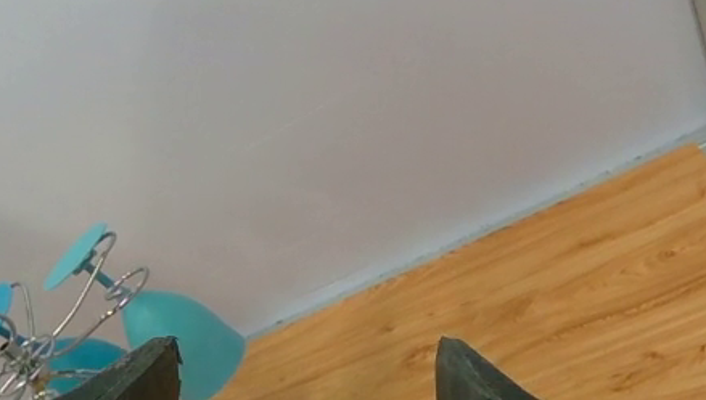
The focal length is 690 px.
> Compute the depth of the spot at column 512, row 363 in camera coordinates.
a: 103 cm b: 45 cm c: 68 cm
c: 68 cm
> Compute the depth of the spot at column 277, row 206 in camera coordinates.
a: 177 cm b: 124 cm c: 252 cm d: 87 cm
d: 87 cm
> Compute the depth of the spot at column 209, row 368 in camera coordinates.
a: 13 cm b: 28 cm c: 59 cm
c: 59 cm
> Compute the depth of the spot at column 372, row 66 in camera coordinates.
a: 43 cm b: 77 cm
b: 77 cm
